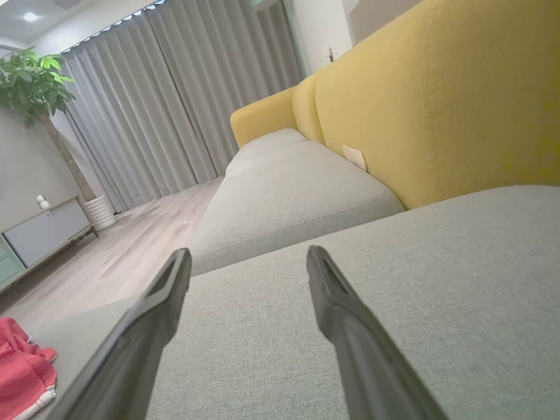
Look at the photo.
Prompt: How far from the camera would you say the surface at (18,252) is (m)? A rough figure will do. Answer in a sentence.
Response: The range from the camera to the surface at (18,252) is 1.9 metres.

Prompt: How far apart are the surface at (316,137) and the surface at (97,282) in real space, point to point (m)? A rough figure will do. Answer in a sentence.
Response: The 3D distance between the surface at (316,137) and the surface at (97,282) comes to 1.6 metres.

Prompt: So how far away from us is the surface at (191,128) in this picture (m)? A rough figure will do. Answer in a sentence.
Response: The camera is separated from the surface at (191,128) by 3.6 metres.

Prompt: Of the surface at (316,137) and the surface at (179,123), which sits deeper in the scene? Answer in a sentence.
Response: Of the surface at (316,137) and the surface at (179,123), the one sitting further away is the surface at (179,123).

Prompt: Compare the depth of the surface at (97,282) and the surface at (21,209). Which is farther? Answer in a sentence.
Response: Of the pair the surface at (97,282) and the surface at (21,209), the one farther out is the surface at (21,209).

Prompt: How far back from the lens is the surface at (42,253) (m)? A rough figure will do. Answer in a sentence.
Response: Relative to the camera, the surface at (42,253) sits at a depth of 2.1 metres.

